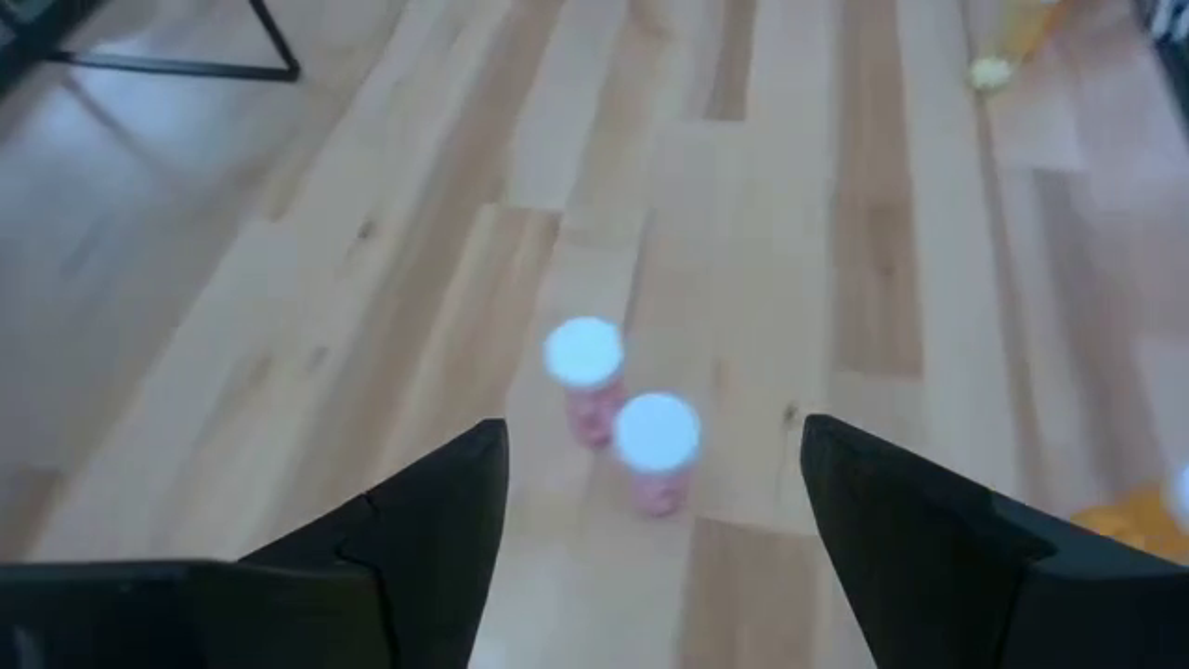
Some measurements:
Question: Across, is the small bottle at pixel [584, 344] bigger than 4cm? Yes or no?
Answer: No

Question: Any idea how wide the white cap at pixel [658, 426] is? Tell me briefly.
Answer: The white cap at pixel [658, 426]: about 2.6cm.

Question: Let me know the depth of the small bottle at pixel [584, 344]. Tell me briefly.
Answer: 20.4cm from the camera.

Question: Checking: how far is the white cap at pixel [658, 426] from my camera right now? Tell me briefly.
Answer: Estimated at 18.7cm.

